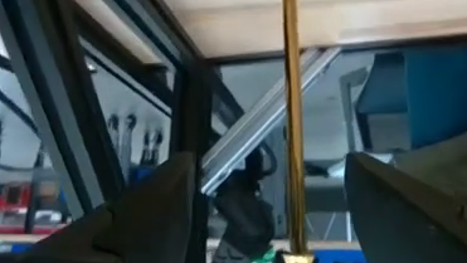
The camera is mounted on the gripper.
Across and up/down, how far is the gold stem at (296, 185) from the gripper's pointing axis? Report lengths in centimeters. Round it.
It's 1 cm to the right and 2 cm down in the gripper's frame.
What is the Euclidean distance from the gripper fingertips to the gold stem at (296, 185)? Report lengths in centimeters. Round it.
It's 4 cm.
